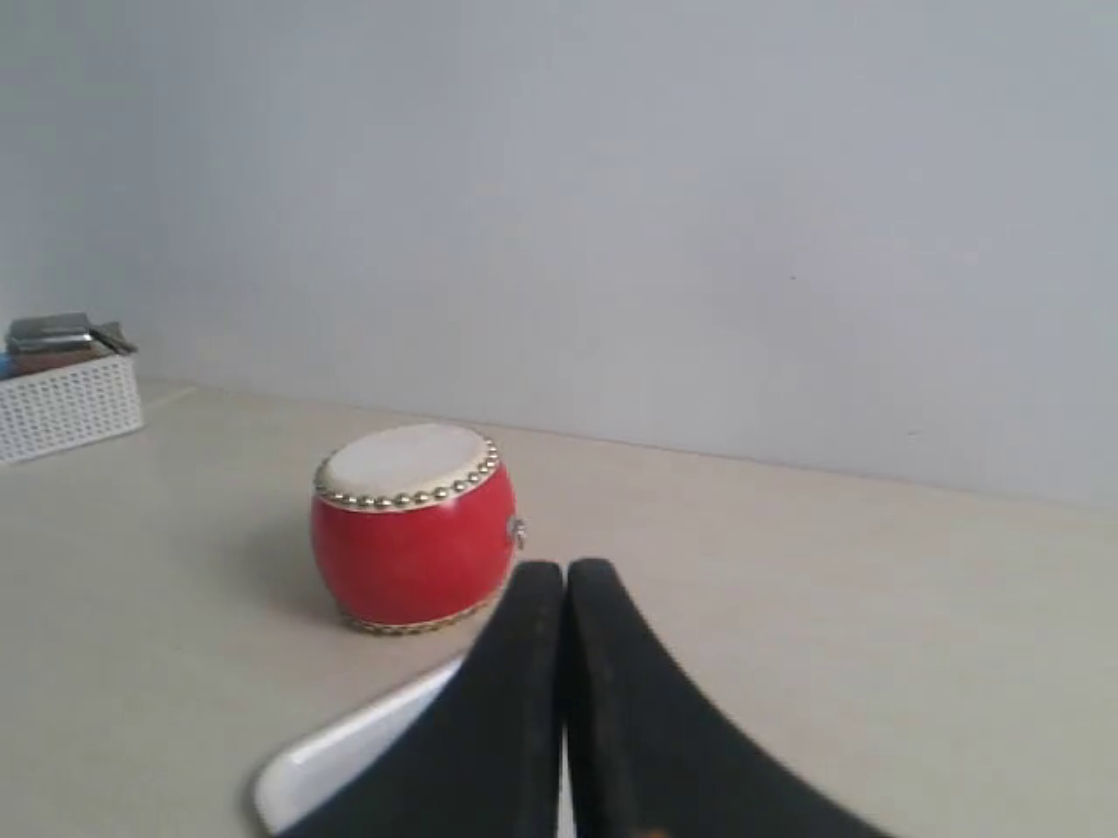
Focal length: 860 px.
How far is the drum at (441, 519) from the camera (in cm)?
55.8
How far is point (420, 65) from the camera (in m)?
0.782
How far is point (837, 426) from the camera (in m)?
0.709
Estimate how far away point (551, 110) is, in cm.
73.1
